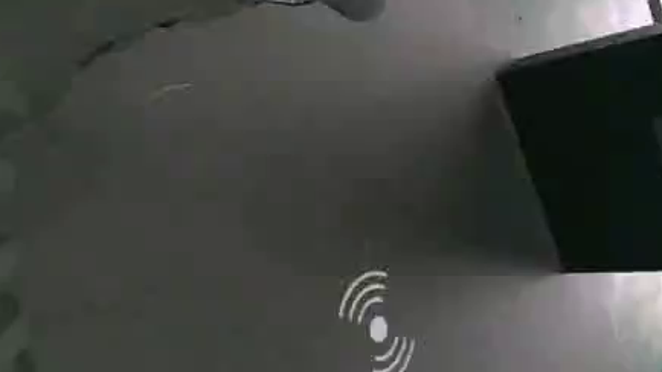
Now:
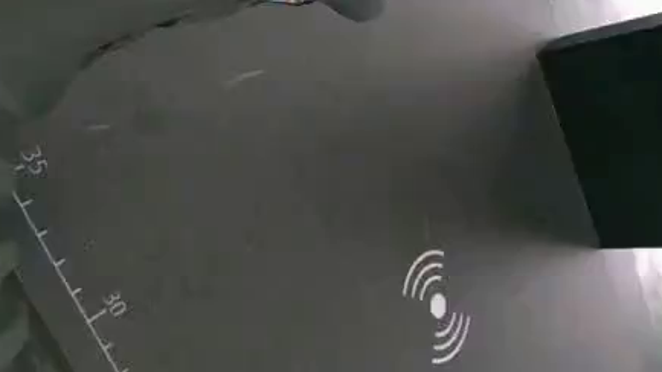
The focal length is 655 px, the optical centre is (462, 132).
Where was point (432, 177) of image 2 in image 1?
[376, 196]
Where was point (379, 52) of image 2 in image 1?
[320, 69]
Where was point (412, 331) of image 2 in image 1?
[347, 355]
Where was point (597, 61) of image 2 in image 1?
[556, 82]
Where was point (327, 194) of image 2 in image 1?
[255, 210]
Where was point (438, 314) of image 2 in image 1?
[378, 338]
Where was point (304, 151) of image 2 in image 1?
[231, 166]
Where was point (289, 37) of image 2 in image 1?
[219, 51]
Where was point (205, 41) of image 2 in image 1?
[125, 53]
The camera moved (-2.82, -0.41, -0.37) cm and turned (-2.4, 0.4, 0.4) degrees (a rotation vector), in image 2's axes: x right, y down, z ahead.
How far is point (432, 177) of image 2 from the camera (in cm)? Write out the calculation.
Same point in image 1: (376, 196)
Lens distortion: small
Without the rotation = (376, 196) rotated by (2.4, -0.4, -0.4) degrees = (372, 169)
Shift in x = 372 − 432 = -60 px
Pixels from centre = 372 − 462 = -90 px
Depth = (focal length × move right − pixels from centre × move ahead) / shift = (655 × (-2.82) − (-90) × (-0.37)) / (-60) = (-1847.1 − 33.3) / (-60) = -1880.4 / (-60) = 31.3 cm
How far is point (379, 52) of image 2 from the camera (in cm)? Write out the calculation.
Same point in image 1: (320, 69)
Lens distortion: small
Without the rotation = (320, 69) rotated by (2.4, -0.4, -0.4) degrees = (314, 42)
Shift in x = 314 − 379 = -65 px
Pixels from centre = 314 − 462 = -148 px
Depth = (focal length × move right − pixels from centre × move ahead) / shift = (655 × (-2.82) − (-148) × (-0.37)) / (-65) = (-1847.1 − 54.76) / (-65) = -1901.86 / (-65) = 29.3 cm
